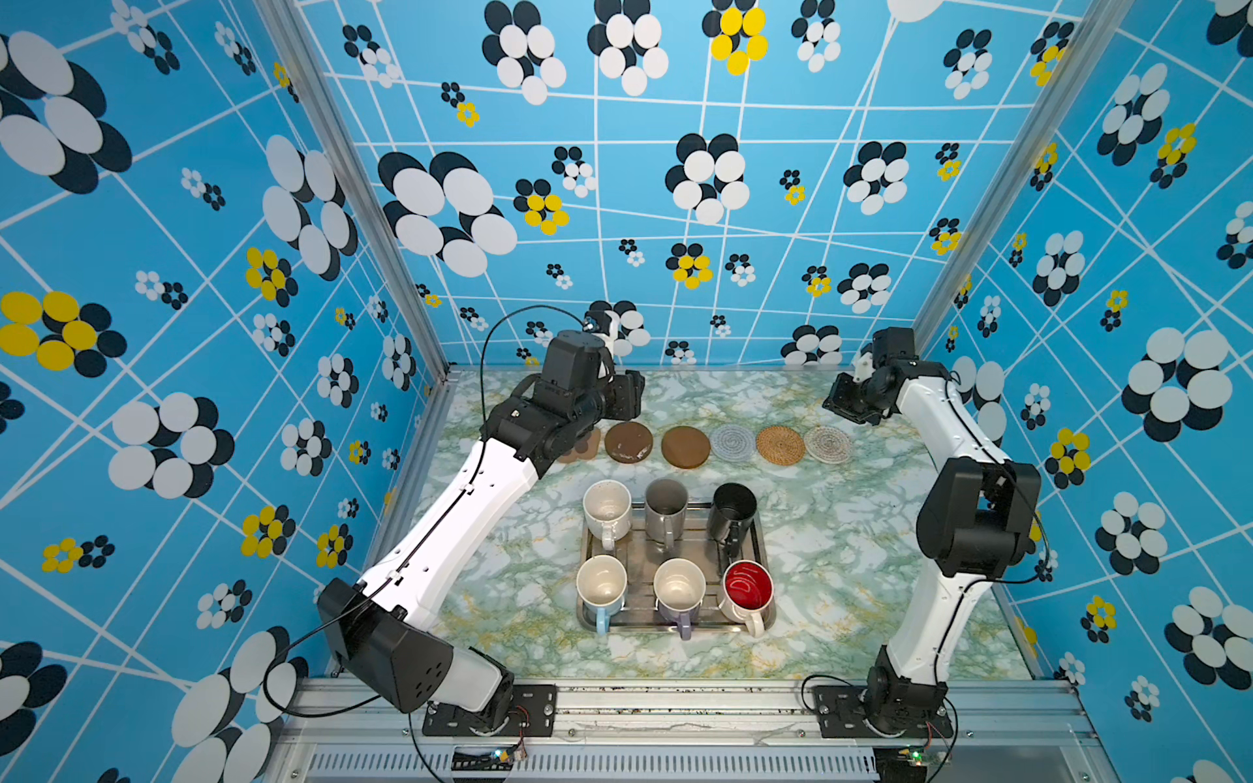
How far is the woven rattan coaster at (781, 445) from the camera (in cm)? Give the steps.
Endpoints: (757, 445), (805, 445)
Real size ≈ 10.6 cm
Size in the image = 805 − 757 = 48 px
Focal length ≈ 480 px
Depth = focal length × real size ÷ size in the image = 480 × 10.6 ÷ 48 = 106.0 cm
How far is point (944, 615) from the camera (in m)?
0.585
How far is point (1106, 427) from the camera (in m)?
0.718
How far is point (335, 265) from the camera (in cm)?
86.1
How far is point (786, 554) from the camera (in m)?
0.920
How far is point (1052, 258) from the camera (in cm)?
81.3
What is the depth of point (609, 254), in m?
1.032
